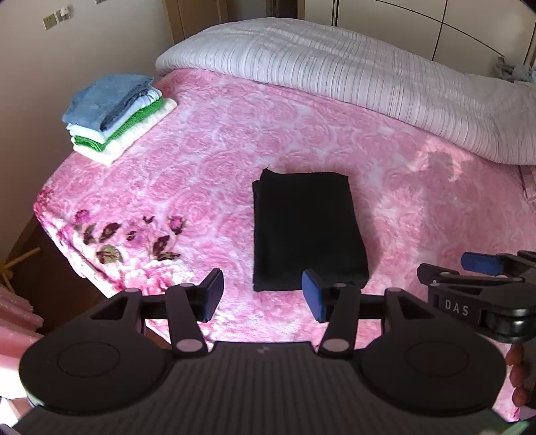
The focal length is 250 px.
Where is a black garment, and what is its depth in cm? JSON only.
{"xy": [306, 225], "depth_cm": 46.5}
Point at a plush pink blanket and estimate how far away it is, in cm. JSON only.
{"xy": [149, 222], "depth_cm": 50.7}
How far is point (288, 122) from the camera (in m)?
0.696
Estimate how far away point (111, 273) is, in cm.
43.8
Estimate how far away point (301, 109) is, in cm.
73.1
